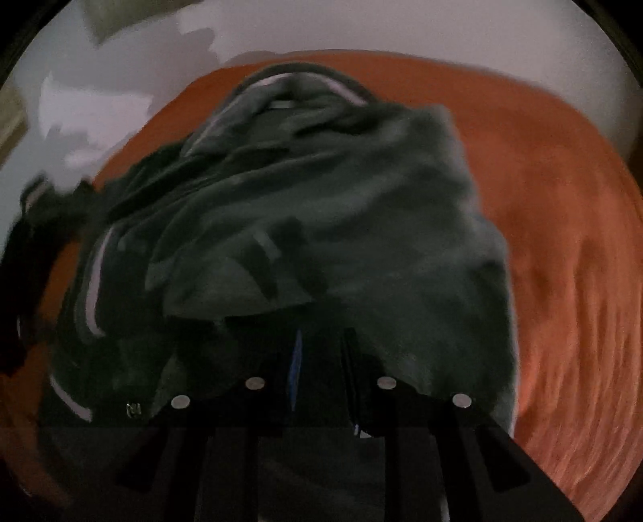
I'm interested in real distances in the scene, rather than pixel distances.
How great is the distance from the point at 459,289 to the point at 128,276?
0.943ft

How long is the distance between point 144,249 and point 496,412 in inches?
12.55

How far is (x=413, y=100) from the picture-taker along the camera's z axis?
0.31m

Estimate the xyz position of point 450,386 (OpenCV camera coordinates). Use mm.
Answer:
(78, 69, 122)

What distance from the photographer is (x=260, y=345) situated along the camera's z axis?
0.16 m

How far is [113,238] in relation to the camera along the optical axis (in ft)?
0.70

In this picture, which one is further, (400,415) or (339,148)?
(339,148)

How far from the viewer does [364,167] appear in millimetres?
191

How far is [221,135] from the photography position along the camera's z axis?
0.30 metres

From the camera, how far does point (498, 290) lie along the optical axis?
0.14m

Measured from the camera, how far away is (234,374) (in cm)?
14.9

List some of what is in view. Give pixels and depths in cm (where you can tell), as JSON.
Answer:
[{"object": "fleece garment", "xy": [322, 225], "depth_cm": 16.8}, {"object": "orange cover", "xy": [563, 241]}]

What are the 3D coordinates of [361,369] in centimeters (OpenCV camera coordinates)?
(1.7, 4.0, 9.5)

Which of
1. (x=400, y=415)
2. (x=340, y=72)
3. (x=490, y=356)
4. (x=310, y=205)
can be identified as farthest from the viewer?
(x=340, y=72)

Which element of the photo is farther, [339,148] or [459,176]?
[339,148]

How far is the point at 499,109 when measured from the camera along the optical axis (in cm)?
28.5

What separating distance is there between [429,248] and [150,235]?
0.25 m

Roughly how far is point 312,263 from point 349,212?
4.5 centimetres
